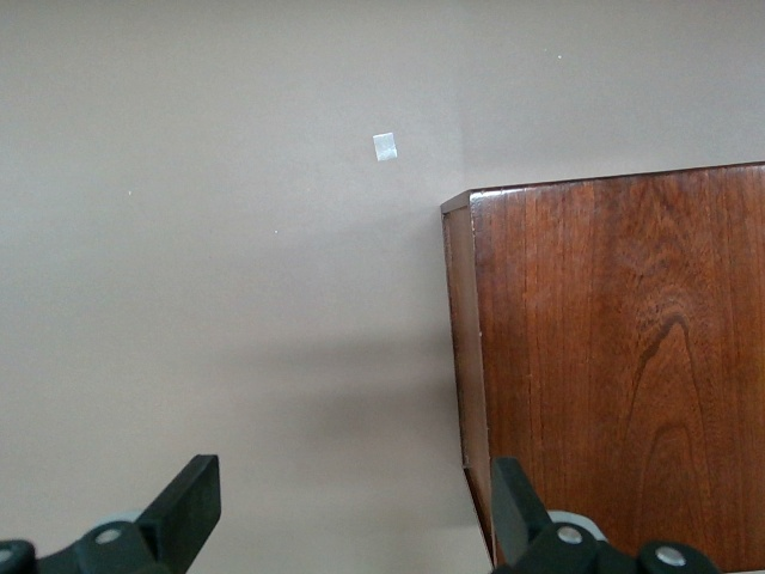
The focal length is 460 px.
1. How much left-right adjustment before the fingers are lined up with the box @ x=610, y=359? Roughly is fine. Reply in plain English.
In the left-right direction, the box @ x=610, y=359 is displaced from the claw by 0.19 m to the right.
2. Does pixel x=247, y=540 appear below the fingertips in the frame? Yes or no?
Yes.
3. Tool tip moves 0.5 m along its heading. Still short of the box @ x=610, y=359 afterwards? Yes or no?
No.
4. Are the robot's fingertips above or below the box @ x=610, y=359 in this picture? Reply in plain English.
The robot's fingertips appear below the box @ x=610, y=359 in the picture.
